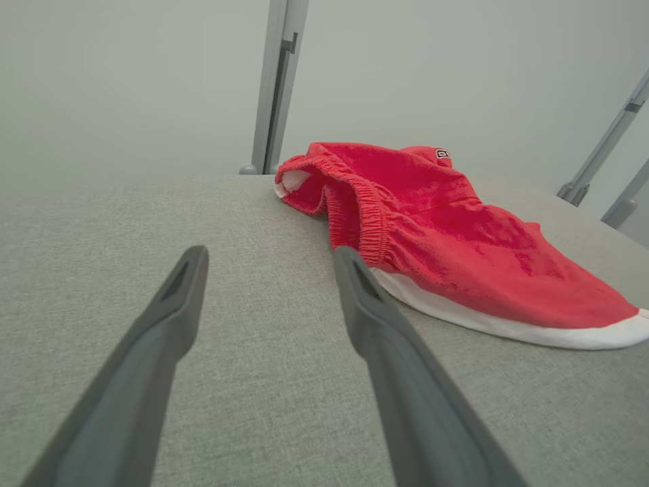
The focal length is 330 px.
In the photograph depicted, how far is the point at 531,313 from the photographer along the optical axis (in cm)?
26.0

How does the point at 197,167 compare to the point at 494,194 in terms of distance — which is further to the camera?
the point at 197,167

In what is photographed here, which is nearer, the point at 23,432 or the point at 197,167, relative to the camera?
the point at 23,432

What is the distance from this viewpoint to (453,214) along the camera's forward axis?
34.6cm

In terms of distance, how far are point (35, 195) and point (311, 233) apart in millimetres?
266

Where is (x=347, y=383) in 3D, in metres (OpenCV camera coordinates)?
(0.013, 0.083, 0.201)

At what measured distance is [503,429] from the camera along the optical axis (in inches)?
8.20

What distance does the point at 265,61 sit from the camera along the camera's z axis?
0.583m

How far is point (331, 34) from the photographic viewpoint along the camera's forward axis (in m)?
0.601

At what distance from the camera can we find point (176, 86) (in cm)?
54.3

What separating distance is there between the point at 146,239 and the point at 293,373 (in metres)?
0.162

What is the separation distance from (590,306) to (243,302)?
28.0 cm

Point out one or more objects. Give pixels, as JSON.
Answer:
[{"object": "garment", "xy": [444, 237]}]

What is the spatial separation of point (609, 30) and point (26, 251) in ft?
3.954

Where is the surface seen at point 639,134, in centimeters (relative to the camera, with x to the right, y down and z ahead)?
(87.9, -30.5, 99.6)

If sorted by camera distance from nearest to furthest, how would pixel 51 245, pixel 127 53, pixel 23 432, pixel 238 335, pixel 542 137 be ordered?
pixel 23 432
pixel 238 335
pixel 51 245
pixel 127 53
pixel 542 137

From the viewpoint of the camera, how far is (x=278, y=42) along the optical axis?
0.573 meters

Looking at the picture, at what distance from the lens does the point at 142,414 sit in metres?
0.059
